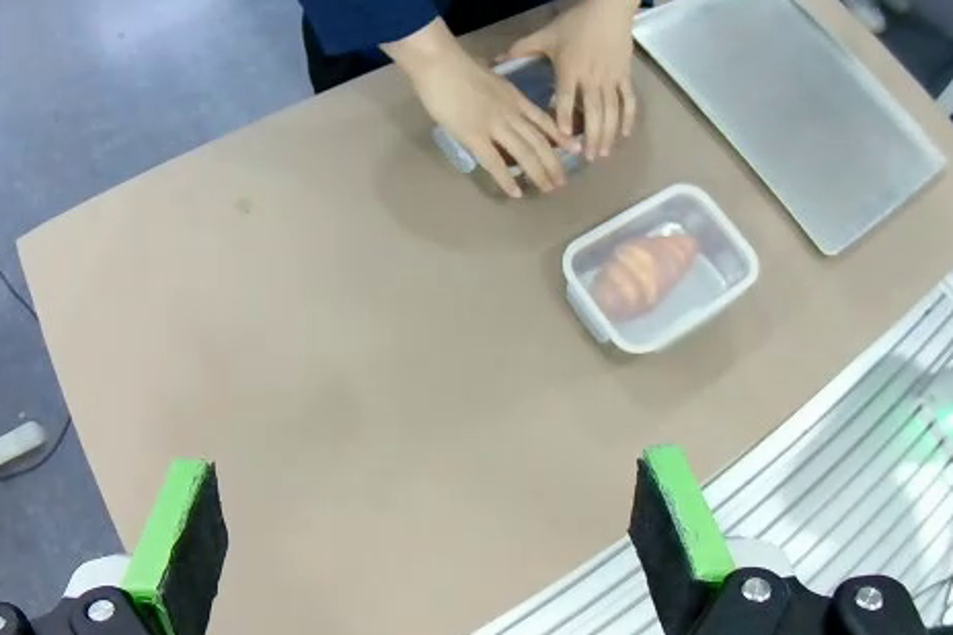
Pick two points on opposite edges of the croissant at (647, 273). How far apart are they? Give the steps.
Actual span: about 7.2 cm
Edge pixels: (619, 245), (667, 293)
Apparent span = sqrt((667 - 619)^2 + (293 - 245)^2) = 68 px
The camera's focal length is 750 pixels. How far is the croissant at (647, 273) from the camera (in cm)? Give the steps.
Distance from the camera = focal length * actual span / apparent span = 750 * 7.2 / 68 = 79.4 cm
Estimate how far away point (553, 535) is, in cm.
65.1
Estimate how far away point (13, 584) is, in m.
1.40
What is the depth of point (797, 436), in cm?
83.2
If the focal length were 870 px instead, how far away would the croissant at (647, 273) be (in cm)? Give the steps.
Distance from the camera = focal length * actual span / apparent span = 870 * 7.2 / 68 = 92.1 cm
